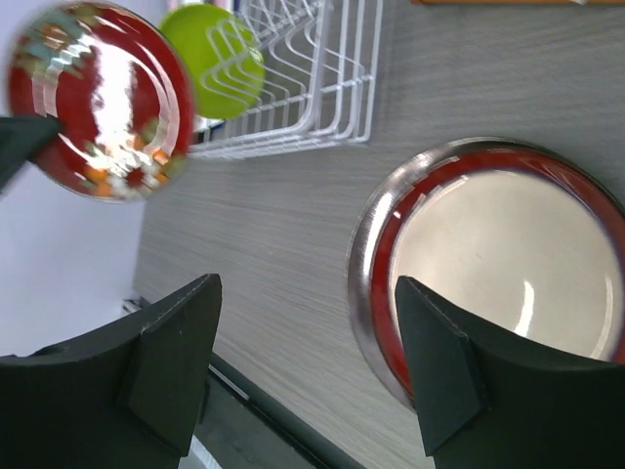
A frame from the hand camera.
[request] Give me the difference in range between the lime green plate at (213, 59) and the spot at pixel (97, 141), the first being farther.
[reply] Something like 18.0 cm.
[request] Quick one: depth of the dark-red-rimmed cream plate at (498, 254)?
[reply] The dark-red-rimmed cream plate at (498, 254) sits about 27.5 cm away.
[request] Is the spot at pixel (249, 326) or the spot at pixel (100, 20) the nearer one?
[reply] The spot at pixel (100, 20), it seems.
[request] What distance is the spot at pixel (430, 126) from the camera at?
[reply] Looks like 35.3 cm.
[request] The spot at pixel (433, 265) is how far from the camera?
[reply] Roughly 31.2 cm.
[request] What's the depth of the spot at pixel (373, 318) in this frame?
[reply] I'd estimate 33.9 cm.
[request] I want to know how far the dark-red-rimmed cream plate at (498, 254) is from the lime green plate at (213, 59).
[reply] About 43.2 cm apart.
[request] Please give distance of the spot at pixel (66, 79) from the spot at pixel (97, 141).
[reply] I'd say 5.4 cm.
